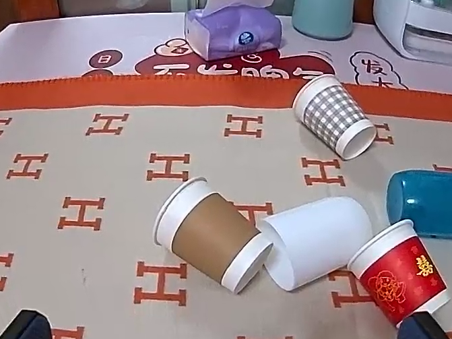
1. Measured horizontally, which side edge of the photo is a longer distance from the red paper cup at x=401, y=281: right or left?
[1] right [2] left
2
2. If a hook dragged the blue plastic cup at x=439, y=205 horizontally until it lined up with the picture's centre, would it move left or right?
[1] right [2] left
2
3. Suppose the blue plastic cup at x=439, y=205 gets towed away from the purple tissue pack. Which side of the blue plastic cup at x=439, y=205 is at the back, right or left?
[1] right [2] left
2
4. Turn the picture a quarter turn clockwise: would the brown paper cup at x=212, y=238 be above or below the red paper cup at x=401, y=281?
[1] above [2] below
1
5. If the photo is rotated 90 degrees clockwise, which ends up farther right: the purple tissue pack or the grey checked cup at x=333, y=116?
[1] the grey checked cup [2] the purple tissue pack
2
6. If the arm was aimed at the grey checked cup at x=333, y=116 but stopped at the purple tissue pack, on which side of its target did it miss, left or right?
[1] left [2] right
1
